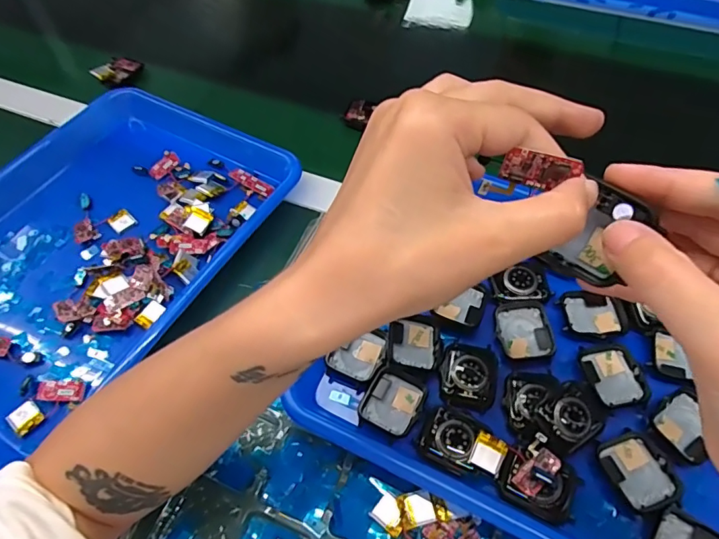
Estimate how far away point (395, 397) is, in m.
0.320
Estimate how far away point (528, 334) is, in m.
0.341
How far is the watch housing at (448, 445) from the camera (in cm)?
30.9
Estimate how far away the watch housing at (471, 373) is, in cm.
33.2
